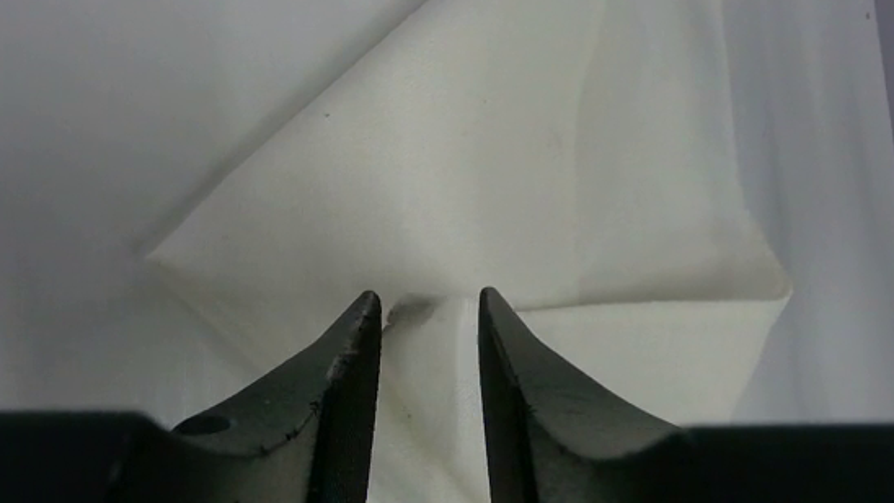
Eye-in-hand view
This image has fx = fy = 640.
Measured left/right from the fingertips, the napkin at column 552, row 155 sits 5.1cm to the right.
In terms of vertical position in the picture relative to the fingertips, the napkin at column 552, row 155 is further up.
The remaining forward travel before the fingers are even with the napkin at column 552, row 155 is 10.3cm.
